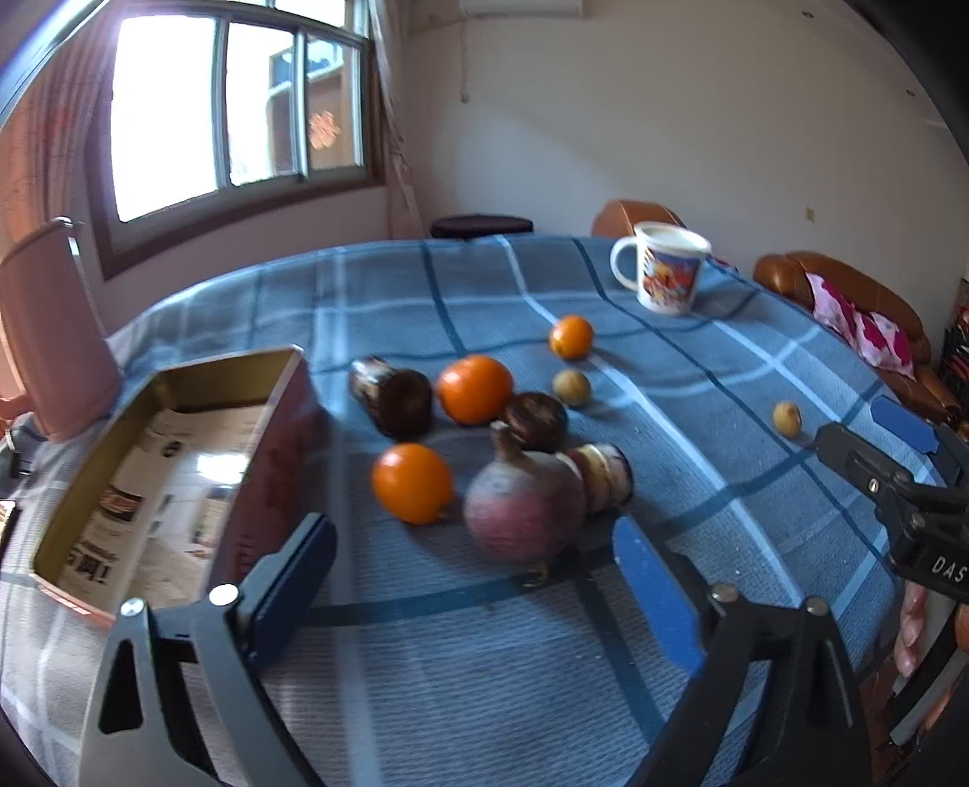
**Please tell me the depth of the orange as seen from the camera. Use inches. Leave out the unit.**
6.5

**Tell me the distance between the orange at (413,480) and the reddish pomegranate at (525,509). Use inches. Leave out the unit.**
2.2

**More than 3 in wide: is that true of the orange?**
No

**Compare the dark cut fruit with the reddish pomegranate: which one is closer to the camera?**
reddish pomegranate

**What is the distance between the camera and the blue plaid tablecloth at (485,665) (inches)? Leave out the unit.**
4.7

**distance from the blue plaid tablecloth to the open metal tin at (175,461) (inches)? Leave out the unit.**
9.4

